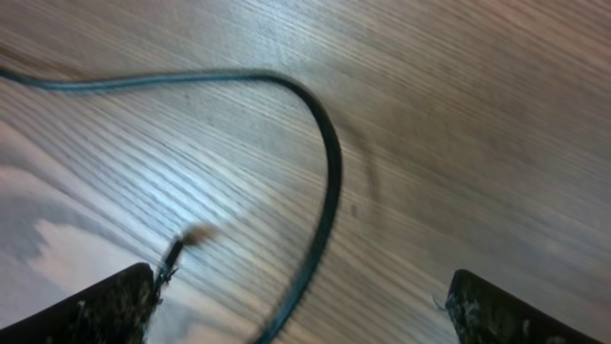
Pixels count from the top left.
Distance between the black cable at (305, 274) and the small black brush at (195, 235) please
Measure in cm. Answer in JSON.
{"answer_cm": 7.4}
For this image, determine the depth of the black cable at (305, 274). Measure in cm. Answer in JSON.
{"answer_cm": 19.1}
